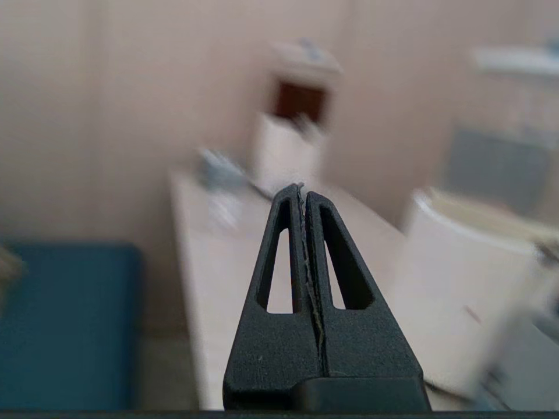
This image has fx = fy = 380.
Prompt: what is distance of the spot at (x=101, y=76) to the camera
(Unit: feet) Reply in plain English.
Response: 4.0 feet, roughly.

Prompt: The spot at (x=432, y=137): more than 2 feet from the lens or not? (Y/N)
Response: Y.

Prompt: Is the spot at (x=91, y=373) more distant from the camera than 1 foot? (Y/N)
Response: Y.

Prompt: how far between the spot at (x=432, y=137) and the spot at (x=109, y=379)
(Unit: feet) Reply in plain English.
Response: It comes to 5.2 feet.

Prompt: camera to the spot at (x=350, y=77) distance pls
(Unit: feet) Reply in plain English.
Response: The spot at (x=350, y=77) sits about 4.9 feet away.

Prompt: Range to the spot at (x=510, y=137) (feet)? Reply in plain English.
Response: Close to 1.5 feet.

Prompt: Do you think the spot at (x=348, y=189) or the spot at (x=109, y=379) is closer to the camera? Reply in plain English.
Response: The spot at (x=109, y=379) is closest.

